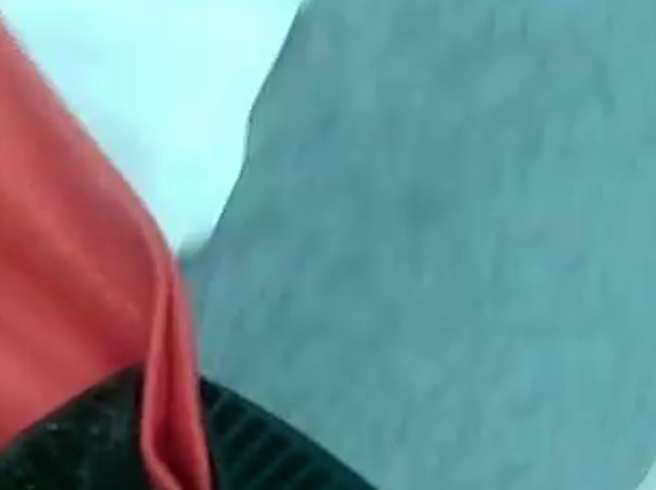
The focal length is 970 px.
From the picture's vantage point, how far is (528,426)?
0.434 metres

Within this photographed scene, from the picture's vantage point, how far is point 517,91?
1.287 ft

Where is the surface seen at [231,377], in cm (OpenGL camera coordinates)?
(-3.4, -4.7, -34.4)

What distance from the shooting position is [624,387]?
0.464 metres

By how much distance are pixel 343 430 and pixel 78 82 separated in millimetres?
176

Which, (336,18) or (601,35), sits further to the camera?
(601,35)

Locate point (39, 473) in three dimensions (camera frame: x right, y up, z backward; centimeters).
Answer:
(-3.2, -2.6, -10.7)

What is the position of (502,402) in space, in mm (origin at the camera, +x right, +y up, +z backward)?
(73, -67, -422)

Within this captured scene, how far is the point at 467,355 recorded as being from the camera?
40.5cm

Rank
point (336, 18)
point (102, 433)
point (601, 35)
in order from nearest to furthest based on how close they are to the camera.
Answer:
point (102, 433)
point (336, 18)
point (601, 35)

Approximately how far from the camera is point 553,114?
0.405 metres

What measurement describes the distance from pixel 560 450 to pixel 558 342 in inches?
2.05

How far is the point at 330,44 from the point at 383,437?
6.10 inches

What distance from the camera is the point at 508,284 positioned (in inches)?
16.17

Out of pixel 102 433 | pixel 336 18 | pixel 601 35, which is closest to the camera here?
pixel 102 433

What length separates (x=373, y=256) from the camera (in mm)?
369

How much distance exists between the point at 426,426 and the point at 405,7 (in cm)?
16.5

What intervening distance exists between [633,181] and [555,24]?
0.084 metres

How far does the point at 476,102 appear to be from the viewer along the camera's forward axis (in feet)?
1.254

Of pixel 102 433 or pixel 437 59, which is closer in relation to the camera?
pixel 102 433

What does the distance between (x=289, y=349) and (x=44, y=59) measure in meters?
0.143

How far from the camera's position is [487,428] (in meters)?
0.420
